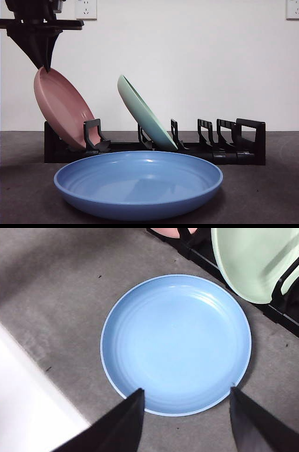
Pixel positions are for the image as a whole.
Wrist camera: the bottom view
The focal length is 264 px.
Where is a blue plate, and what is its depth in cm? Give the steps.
Pixel: (175, 345)
Edges: (100, 345), (251, 345)
Size in the image = 251 - 100 = 151 px
True size ≈ 19.7 cm
Depth = focal length × true size / size in the image = 264 × 19.7 / 151 = 34.4 cm
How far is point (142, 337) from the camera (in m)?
0.374
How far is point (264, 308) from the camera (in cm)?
38.1
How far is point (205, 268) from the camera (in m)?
0.419
